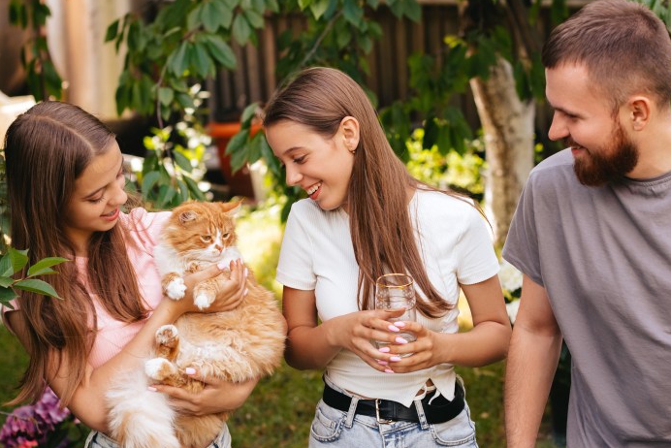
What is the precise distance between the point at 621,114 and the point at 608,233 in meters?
0.30

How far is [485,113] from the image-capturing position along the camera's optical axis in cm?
674

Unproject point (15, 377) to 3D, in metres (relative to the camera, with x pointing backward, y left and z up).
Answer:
(-6.98, 2.04, -0.98)

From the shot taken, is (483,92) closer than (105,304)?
No

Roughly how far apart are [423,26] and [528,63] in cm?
528

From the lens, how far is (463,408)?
285 cm

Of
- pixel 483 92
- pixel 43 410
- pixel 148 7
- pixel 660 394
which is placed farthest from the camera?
pixel 148 7

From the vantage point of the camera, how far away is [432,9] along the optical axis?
10608mm

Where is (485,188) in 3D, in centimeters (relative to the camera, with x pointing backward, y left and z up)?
(-883, -122, 29)

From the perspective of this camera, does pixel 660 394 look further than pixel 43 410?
No

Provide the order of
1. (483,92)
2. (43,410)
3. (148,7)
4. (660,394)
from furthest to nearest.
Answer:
(148,7) → (483,92) → (43,410) → (660,394)

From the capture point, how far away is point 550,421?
234 inches

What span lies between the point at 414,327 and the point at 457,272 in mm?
472

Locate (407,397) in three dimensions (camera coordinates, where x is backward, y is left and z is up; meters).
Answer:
(-2.74, -0.18, -0.44)

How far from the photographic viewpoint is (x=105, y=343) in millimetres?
2677

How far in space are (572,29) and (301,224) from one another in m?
0.88

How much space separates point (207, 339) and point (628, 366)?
1022mm

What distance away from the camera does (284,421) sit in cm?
638

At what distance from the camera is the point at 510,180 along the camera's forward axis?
6951 mm

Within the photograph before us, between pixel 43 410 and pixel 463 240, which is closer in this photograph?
pixel 463 240

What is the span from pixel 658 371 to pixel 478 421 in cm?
363

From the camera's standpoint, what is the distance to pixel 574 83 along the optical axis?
234 centimetres

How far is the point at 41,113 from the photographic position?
2654 millimetres
